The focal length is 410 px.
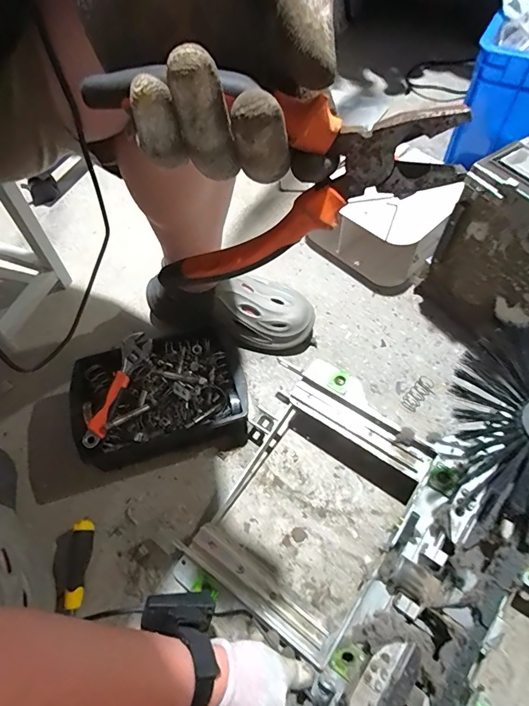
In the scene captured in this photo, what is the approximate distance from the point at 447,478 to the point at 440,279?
35.4 cm

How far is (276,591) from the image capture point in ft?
1.649

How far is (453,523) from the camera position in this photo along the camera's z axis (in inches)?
18.36

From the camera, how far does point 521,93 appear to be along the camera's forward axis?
647mm

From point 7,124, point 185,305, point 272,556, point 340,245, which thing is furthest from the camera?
point 340,245

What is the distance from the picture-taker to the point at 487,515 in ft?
1.463

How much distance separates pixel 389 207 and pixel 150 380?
518mm

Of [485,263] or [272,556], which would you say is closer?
[272,556]

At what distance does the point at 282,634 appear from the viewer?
1.585ft

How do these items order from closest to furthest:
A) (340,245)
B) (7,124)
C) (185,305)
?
(7,124), (185,305), (340,245)

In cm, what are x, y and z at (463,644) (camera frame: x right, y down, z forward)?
(19.8, 28.9, 40.3)

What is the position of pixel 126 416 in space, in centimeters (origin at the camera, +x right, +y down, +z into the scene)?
(-19.7, 9.1, 57.9)

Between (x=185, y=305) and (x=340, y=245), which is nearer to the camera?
(x=185, y=305)

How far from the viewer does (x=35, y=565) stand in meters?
0.526

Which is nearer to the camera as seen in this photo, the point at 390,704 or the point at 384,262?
the point at 390,704

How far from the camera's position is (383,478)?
1.955 feet

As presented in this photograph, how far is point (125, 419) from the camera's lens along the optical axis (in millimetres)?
579

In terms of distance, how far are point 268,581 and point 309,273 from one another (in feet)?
1.766

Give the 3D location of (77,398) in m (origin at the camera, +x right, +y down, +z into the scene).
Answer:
(-0.283, 0.069, 0.613)

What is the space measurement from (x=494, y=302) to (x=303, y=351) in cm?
31.1

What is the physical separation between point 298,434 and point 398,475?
157mm

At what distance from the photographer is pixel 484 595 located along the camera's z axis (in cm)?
42.0

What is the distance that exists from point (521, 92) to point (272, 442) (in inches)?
26.88
